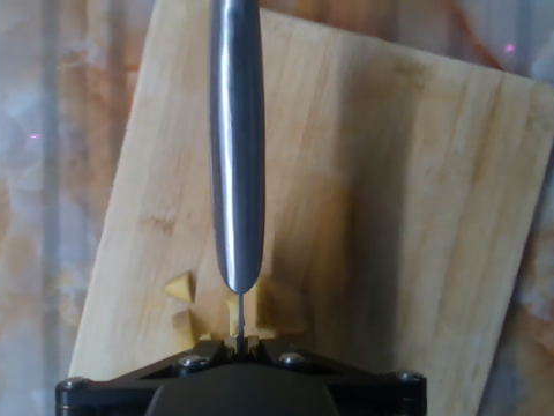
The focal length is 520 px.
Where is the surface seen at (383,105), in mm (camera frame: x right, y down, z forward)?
(61, -58, 300)

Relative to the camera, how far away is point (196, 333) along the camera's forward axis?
0.302 meters

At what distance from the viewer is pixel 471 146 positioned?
304mm

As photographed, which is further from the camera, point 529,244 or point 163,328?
point 529,244

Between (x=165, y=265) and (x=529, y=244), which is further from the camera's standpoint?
(x=529, y=244)

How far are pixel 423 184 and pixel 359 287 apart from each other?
0.228 ft

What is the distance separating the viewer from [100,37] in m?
0.307

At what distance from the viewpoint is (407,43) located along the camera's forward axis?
0.316 meters

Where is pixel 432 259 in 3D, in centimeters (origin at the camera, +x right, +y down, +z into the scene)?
(8.9, 3.0, 30.7)

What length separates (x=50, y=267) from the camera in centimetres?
31.3

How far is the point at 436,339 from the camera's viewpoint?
31.0 centimetres

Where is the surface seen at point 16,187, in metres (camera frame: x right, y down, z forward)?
(-0.157, -0.012, 0.309)

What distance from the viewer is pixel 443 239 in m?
0.307

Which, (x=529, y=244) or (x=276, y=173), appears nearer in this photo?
(x=276, y=173)

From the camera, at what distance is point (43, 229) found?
0.311 m

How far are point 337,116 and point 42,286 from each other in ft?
0.670

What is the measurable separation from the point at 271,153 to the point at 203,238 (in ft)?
0.207

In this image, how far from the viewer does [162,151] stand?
295mm

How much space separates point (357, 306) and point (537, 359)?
12.1 centimetres

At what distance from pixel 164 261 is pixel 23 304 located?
9.5 centimetres

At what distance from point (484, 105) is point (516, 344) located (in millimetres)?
147
